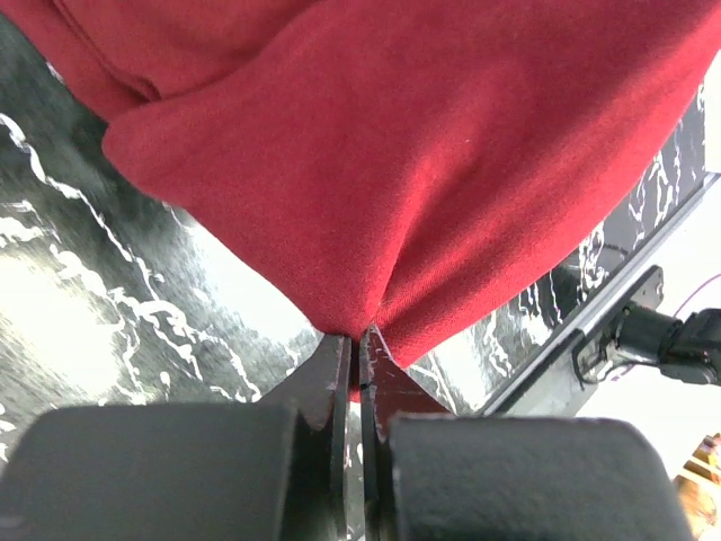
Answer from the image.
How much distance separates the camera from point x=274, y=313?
Somewhere near 31.6 cm.
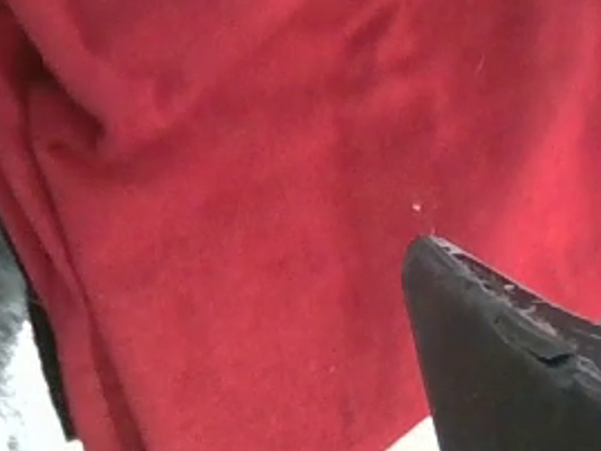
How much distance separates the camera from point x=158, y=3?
Somewhere near 21.2 cm.
